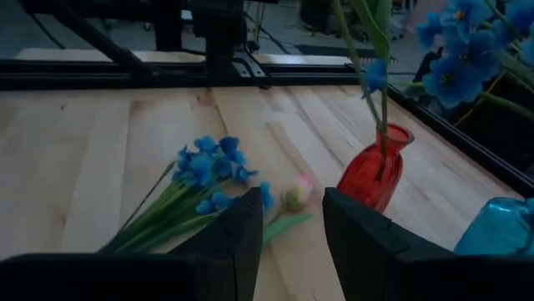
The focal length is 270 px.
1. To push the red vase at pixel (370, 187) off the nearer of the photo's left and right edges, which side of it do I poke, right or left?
left
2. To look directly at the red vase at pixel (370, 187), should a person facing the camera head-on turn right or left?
left
